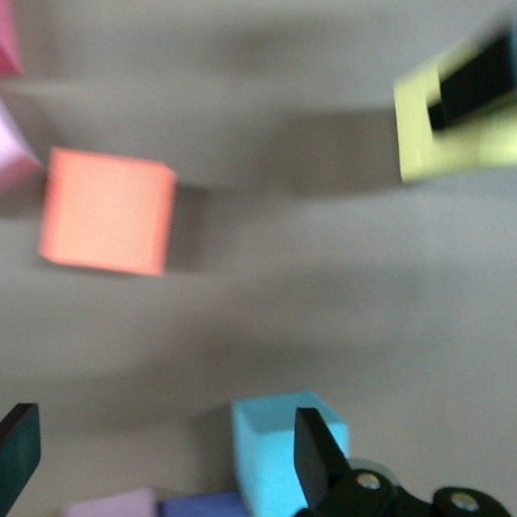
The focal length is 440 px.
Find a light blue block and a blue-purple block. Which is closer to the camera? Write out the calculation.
Light blue block: pixel (282, 451), depth ~ 26.2 cm
Blue-purple block: pixel (210, 510), depth ~ 29.8 cm
Comparison: 26.2 < 29.8
Closer to the camera: light blue block
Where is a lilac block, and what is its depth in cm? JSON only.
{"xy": [111, 510], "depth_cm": 29.9}
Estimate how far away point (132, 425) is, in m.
0.306
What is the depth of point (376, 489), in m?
0.101
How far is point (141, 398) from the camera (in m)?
0.306
